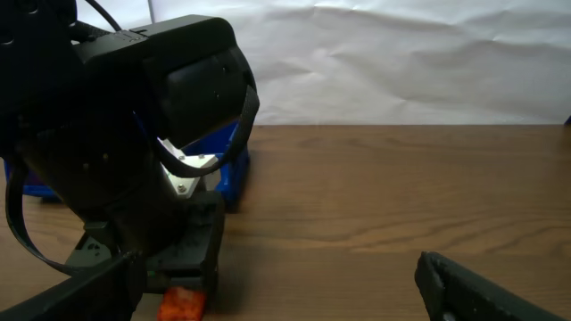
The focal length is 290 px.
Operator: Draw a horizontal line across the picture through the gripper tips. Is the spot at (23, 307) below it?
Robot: Yes.
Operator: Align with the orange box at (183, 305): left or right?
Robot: I'm going with left.
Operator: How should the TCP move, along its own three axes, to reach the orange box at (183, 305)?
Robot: Go 84 millimetres to the left, 140 millimetres down and 79 millimetres forward.
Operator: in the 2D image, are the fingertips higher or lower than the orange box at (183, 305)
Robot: In the 2D image, the fingertips appear higher than the orange box at (183, 305).
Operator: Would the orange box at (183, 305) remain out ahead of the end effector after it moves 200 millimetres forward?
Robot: No
